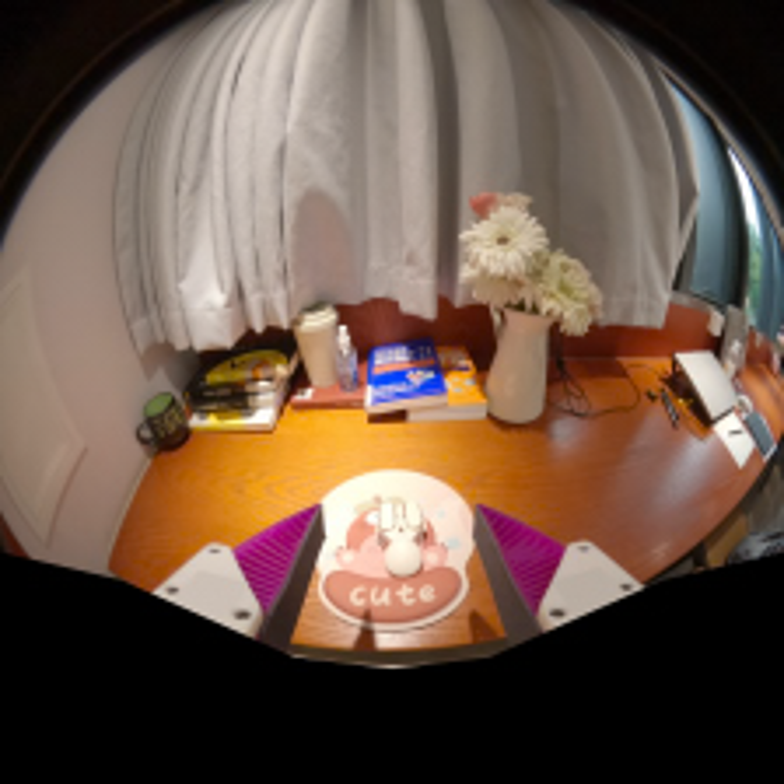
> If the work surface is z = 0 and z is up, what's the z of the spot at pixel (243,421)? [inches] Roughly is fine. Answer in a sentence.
It's 1 inch up.
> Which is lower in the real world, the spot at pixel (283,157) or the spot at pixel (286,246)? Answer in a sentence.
The spot at pixel (286,246) is lower.
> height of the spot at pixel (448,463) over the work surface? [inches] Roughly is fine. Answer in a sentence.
Its height is 0 inches.
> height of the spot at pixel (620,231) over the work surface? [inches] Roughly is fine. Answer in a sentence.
Its height is 15 inches.
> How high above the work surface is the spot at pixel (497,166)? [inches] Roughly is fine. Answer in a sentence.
It's 18 inches up.
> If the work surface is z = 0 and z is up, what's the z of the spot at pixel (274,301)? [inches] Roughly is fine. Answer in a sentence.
It's 9 inches up.
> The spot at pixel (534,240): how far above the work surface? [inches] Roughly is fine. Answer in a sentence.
Its height is 13 inches.
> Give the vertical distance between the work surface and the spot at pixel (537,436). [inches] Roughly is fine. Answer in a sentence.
Its height is 0 inches.
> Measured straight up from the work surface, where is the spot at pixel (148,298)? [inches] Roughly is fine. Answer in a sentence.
It's 12 inches up.
